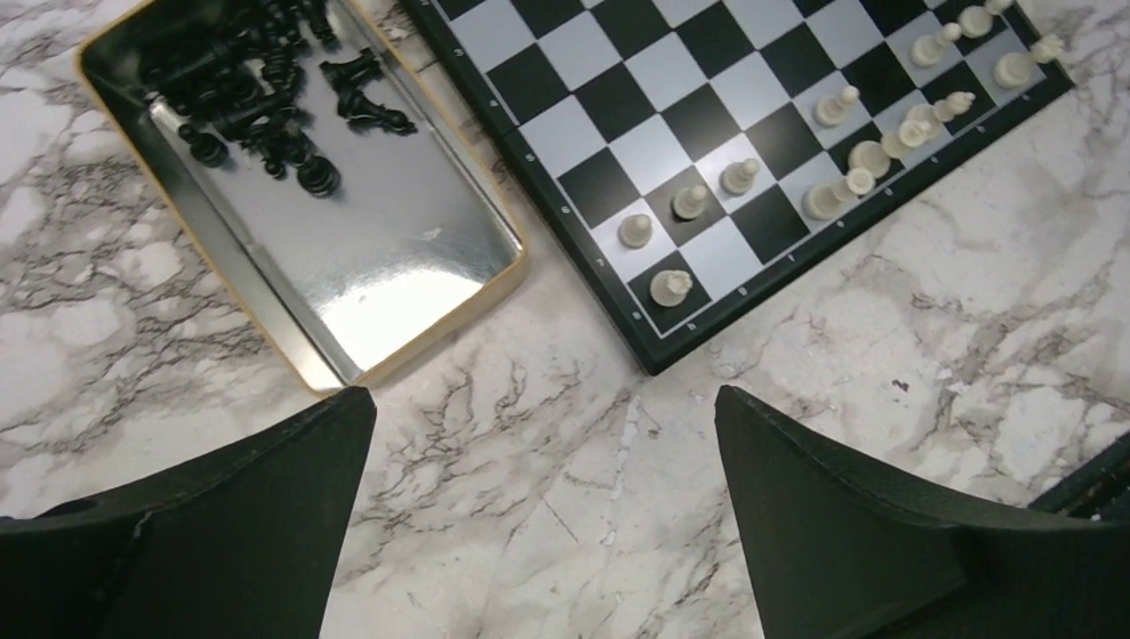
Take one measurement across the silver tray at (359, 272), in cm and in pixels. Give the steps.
Real size ≈ 13.3 cm
Edge pixels: (194, 241), (418, 80)
Apparent size = sqrt((418 - 194)^2 + (241 - 80)^2) = 276 px
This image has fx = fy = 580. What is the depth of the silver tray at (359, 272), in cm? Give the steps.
Depth = focal length * real size / apparent size = 580 * 13.3 / 276 = 27.9 cm
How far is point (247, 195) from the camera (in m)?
0.292
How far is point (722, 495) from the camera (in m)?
0.300
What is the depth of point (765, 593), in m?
0.113
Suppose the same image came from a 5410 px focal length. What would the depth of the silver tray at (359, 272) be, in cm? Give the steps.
Depth = focal length * real size / apparent size = 5410 * 13.3 / 276 = 260.7 cm
